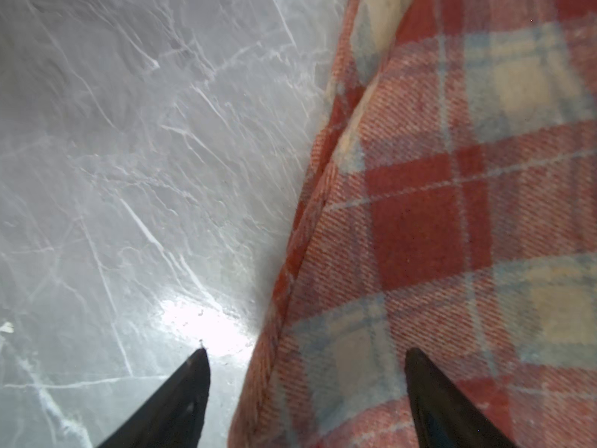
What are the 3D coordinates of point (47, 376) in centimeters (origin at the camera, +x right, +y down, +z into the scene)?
(-13.5, 7.7, 14.4)

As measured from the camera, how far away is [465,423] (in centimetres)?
6.1

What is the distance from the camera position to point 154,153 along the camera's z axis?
13.1 centimetres

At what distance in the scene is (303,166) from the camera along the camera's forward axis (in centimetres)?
12.8

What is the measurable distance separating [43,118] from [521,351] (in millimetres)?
251

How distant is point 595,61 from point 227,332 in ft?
0.657

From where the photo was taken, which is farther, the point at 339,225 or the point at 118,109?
the point at 118,109

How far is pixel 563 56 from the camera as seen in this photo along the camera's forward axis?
10.2 centimetres

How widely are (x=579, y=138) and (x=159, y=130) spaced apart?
0.190m

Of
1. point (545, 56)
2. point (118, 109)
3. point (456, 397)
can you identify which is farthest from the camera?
point (118, 109)

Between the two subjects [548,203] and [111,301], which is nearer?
[548,203]

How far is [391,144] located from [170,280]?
0.125m

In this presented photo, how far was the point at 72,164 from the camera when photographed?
135 millimetres

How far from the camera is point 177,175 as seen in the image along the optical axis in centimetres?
13.1

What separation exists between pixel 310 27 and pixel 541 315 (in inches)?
6.38

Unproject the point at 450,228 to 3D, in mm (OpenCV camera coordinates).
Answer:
(66, 2, 108)

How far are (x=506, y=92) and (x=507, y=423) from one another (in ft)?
0.445

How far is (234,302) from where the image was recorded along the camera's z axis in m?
0.134

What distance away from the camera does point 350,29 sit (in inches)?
4.34

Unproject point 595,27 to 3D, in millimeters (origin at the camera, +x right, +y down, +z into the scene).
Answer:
(123, -76, 99)

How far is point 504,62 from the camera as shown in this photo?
0.347 feet

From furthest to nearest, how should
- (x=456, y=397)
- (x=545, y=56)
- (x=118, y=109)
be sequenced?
(x=118, y=109) > (x=545, y=56) > (x=456, y=397)

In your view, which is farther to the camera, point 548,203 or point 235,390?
point 235,390
